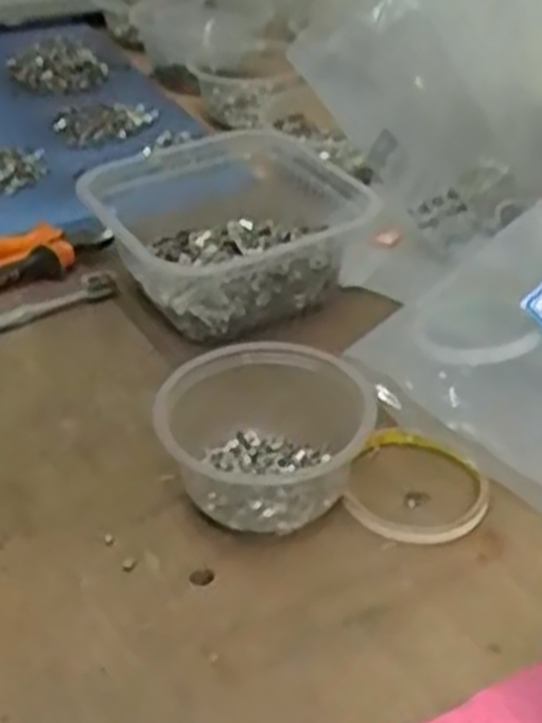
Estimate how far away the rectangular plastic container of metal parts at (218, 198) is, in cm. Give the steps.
Endpoints: (77, 196), (378, 198)
True size: about 21.8 cm
Size in pixels = sqrt((378 - 77)^2 + (198 - 196)^2) = 301 px
Focal length: about 1040 px
Distance from the camera = focal length * true size / size in pixels = 1040 * 21.8 / 301 = 75.3 cm
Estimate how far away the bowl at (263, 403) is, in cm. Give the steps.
Endpoints: (152, 420), (376, 420)
True size: about 12.3 cm
Size in pixels = 376 - 152 = 224 px
Distance from the camera = focal length * true size / size in pixels = 1040 * 12.3 / 224 = 57.1 cm
